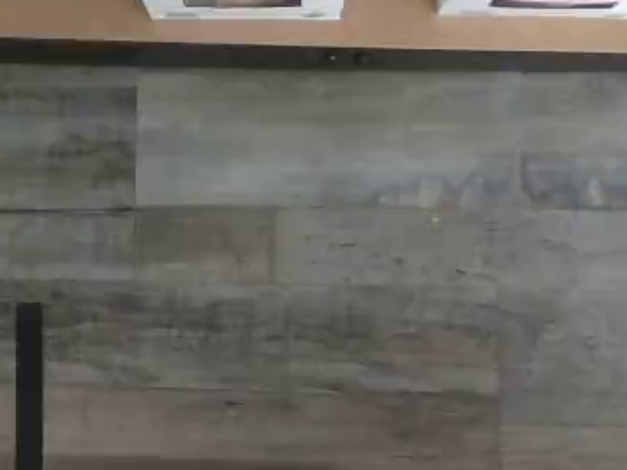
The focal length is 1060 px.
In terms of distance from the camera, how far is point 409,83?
73.5 centimetres

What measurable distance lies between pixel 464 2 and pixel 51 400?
37.4 centimetres

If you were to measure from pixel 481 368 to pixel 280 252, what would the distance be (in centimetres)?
15.4

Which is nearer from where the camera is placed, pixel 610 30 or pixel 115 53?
pixel 610 30

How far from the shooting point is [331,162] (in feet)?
2.393

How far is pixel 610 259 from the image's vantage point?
727 mm

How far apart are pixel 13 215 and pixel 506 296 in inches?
13.40

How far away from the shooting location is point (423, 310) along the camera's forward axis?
0.722 meters

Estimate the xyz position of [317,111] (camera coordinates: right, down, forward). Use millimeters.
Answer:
(3, -85, 732)

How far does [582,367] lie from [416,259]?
0.128 m

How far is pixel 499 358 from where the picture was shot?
28.38 inches

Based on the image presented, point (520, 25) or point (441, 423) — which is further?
point (441, 423)

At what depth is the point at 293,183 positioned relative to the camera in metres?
0.728

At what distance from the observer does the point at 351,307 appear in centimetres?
72.2

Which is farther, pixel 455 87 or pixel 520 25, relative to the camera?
pixel 455 87

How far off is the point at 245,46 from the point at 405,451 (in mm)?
288

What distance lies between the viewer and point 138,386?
71.6 cm

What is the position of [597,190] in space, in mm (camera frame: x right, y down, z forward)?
(190, -30, 731)

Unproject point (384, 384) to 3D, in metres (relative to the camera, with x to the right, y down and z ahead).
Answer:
(0.047, 0.100, 0.719)

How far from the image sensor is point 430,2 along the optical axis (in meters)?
0.663

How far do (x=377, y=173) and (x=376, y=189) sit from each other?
0.011 meters
